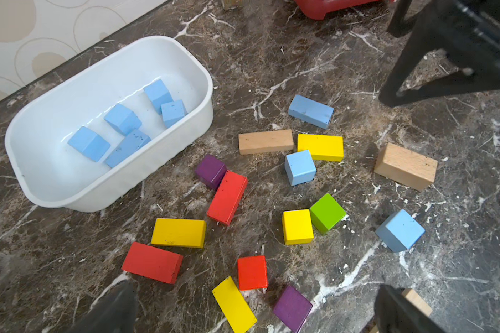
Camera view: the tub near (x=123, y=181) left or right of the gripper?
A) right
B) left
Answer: B
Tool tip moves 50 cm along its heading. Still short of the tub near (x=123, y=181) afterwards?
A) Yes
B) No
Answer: B
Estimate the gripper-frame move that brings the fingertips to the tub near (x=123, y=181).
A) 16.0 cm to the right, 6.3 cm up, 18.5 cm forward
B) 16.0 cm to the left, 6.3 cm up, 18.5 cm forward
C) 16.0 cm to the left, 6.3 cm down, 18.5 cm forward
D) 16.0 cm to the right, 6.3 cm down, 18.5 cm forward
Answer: C
